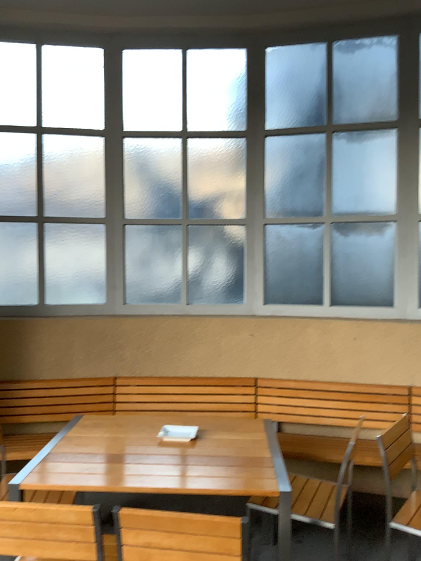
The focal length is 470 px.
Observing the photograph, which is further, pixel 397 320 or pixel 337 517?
pixel 397 320

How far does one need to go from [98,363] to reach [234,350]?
3.45ft

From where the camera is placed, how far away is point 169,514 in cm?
156

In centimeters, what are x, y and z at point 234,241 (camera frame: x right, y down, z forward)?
(20, -27, 379)

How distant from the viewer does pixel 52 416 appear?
11.4 feet

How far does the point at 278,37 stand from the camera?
3.65 metres

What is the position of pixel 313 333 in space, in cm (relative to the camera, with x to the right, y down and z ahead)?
(79, 45, 357)

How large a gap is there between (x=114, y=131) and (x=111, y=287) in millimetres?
1237

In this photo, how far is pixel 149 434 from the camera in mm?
2561

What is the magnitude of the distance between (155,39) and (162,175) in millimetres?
1058

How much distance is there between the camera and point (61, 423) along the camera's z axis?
347 cm

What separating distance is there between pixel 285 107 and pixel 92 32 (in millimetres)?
1604

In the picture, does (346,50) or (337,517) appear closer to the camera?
(337,517)

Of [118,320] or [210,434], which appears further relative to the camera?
[118,320]

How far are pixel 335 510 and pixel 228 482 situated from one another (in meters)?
0.76

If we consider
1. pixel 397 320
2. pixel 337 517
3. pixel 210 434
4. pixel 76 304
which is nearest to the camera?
pixel 210 434

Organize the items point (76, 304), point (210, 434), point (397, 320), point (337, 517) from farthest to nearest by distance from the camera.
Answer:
point (76, 304), point (397, 320), point (337, 517), point (210, 434)

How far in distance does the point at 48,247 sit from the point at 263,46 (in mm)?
2328

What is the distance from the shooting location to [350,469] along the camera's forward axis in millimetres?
3410

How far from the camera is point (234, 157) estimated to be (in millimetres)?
3771

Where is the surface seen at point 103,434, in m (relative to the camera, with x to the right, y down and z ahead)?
(-0.58, 0.87, 2.56)

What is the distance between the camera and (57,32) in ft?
11.8

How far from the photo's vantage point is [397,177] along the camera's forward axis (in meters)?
3.53
